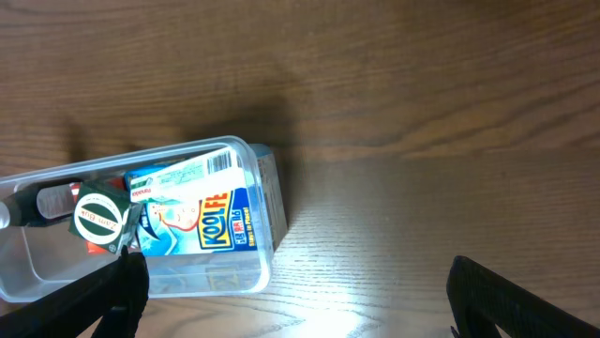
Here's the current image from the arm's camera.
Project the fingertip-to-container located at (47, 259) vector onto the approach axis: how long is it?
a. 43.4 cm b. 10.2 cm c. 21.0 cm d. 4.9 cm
c
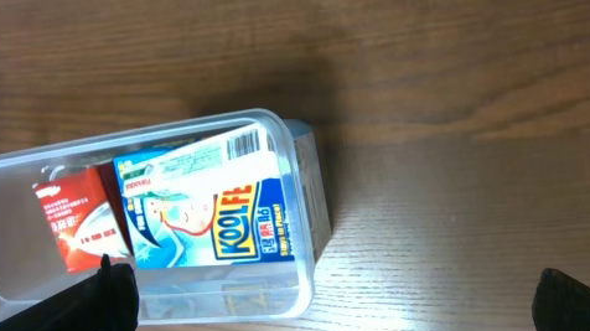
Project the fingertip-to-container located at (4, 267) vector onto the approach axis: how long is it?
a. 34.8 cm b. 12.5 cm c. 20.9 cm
c
